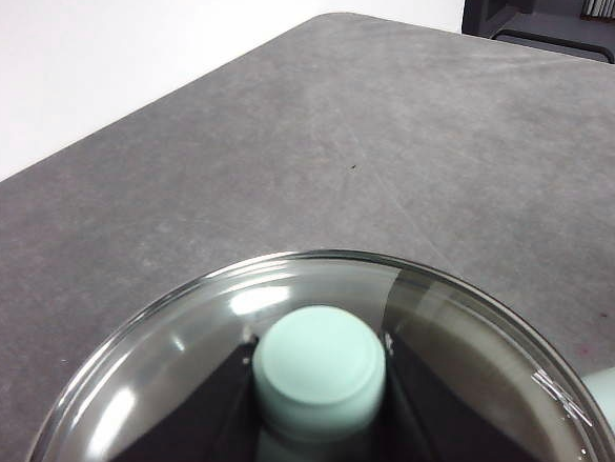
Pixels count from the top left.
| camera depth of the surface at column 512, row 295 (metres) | 0.35 |
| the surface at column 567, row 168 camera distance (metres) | 0.46 |
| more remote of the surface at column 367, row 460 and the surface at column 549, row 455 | surface at column 549, row 455 |
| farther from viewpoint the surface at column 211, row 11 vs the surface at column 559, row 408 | surface at column 211, row 11 |
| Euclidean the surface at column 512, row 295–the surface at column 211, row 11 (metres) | 0.51 |
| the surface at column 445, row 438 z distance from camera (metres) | 0.07 |
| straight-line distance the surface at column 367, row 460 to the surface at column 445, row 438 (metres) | 0.03 |
